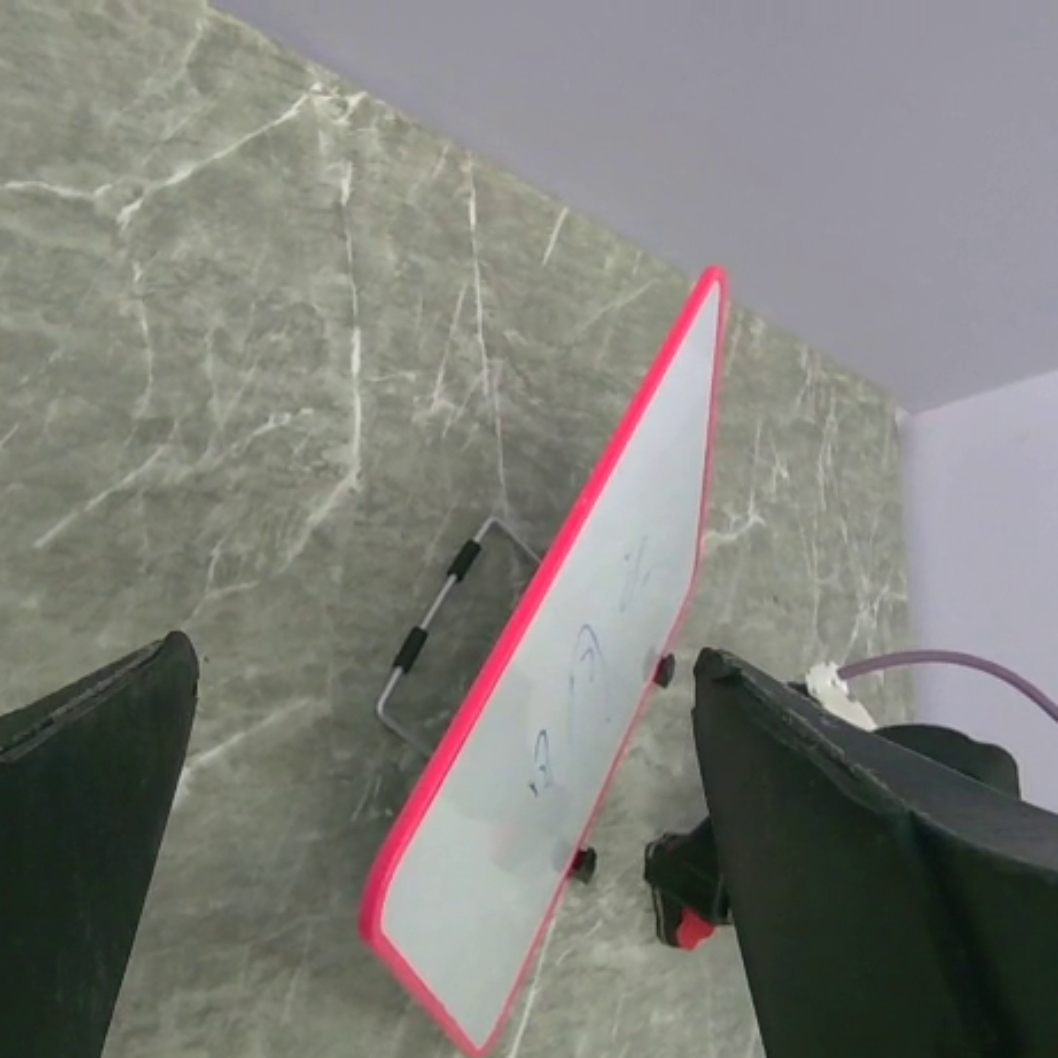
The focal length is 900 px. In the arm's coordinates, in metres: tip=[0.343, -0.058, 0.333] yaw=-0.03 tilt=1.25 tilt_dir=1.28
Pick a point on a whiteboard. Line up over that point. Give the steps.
Whiteboard: at (471, 866)
Going straight down, the gripper lands at: (17, 751)
Offset right in the image ≈ 0.144 m
Offset up in the image ≈ -0.044 m
Image right, in the arm's axes = (cos(yaw), sin(yaw)) = (cos(-0.03), sin(-0.03)) = (1.000, -0.030)
Image up, in the arm's axes = (-sin(yaw), cos(yaw)) = (0.030, 1.000)
Move = offset right × image right + offset up × image up = 0.144 × (1.000, -0.030) + (-0.044) × (0.030, 1.000) = (0.143, -0.048) m
Goal = tip + move = (0.343, -0.058) + (0.143, -0.048) = (0.486, -0.106) m
Distance to move = √(0.143² + (-0.048)²) = 0.151 m
Already lined up (within 0.02 m)? 0.151 ≥ 0.02, so no
